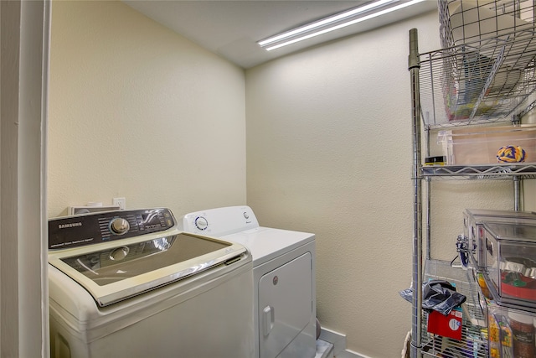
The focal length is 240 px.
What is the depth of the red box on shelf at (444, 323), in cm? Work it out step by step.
Edge pixels: (427, 325), (462, 325)
Physical span ≈ 12.8 cm
Apparent span = 462 - 427 = 35 px
Distance = focal length * physical span / apparent span = 240 * 12.8 / 35 = 87.8 cm
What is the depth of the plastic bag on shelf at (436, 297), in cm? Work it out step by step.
Edge pixels: (400, 291), (460, 306)
Physical span ≈ 24.9 cm
Apparent span = sqrt((460 - 400)^2 + (306 - 291)^2) = 62 px
Distance = focal length * physical span / apparent span = 240 * 24.9 / 62 = 96.4 cm
